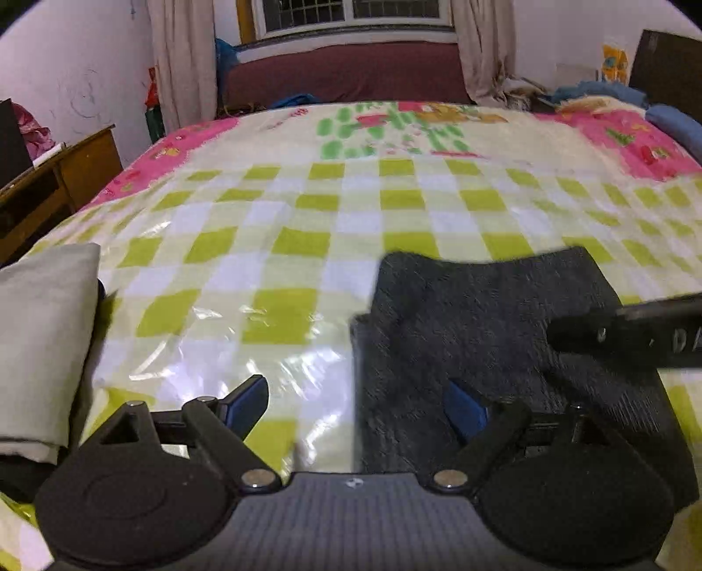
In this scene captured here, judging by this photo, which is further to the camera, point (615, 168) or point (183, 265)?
point (615, 168)

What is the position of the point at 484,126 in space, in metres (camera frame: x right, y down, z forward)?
(0.340, -0.466, 0.712)

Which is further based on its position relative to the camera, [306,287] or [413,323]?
[306,287]

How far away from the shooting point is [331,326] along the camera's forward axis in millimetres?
247

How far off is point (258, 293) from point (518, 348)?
0.690 feet

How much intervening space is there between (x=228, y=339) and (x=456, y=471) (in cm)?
22.0

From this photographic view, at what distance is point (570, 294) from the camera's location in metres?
0.201

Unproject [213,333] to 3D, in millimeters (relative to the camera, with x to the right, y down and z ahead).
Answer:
(-115, 23, 250)

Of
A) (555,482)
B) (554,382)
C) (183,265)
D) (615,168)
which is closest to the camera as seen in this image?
(555,482)

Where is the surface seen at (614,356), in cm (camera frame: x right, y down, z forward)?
(10.2, 2.0, 9.7)

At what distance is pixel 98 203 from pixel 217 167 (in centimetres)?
34.4

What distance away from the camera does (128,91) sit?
4.825 feet

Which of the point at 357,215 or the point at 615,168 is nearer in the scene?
the point at 357,215

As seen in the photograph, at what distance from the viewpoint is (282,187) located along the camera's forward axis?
0.462 metres

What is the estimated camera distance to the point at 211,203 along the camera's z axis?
1.337 ft

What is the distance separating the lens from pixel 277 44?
5.412 feet

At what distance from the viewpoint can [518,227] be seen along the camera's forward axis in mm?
355

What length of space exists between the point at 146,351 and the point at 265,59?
223.0cm

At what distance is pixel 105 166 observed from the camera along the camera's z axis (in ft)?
3.345

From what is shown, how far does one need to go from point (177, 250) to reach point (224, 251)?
0.240 ft

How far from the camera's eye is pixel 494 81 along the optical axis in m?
1.575

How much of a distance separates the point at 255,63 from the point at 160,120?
0.796 meters

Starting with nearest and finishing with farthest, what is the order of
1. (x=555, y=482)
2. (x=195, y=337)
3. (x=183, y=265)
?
(x=555, y=482) → (x=195, y=337) → (x=183, y=265)
